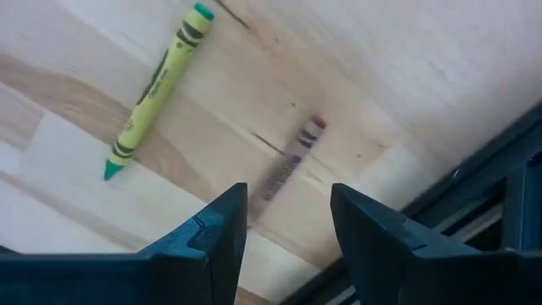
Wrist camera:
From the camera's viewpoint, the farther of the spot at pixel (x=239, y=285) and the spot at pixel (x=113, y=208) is the spot at pixel (x=239, y=285).
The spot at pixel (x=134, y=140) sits 0.136 m from the camera.
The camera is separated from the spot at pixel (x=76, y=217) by 0.161 m.
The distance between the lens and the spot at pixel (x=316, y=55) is 0.120 m.
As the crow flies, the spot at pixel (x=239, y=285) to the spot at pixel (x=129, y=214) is 0.092 m.
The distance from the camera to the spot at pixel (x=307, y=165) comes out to 0.148 m.
